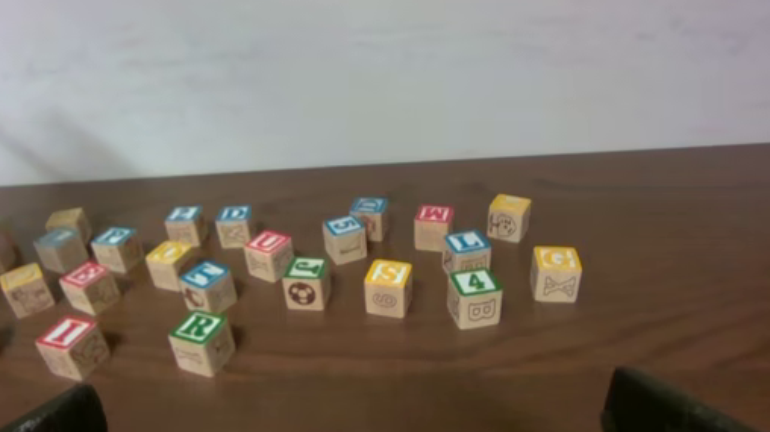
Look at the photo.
To pick up the block at (202, 341), how wide is it across, in cm? Roughly is fine.

5 centimeters

Distance from the block at (202, 341) to the cube at (475, 291), in cm? Roughly is fine.

19 centimeters

